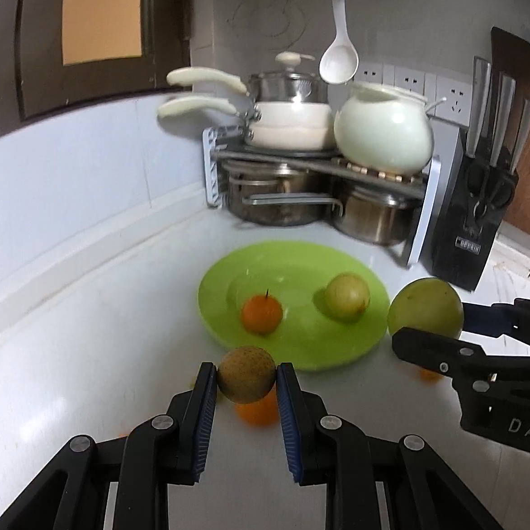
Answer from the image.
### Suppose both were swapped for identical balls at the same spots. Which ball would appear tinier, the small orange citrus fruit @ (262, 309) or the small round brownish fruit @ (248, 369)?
The small orange citrus fruit.

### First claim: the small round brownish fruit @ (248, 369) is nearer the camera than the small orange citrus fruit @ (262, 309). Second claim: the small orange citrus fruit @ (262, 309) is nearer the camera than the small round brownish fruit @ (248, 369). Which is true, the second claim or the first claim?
The first claim.

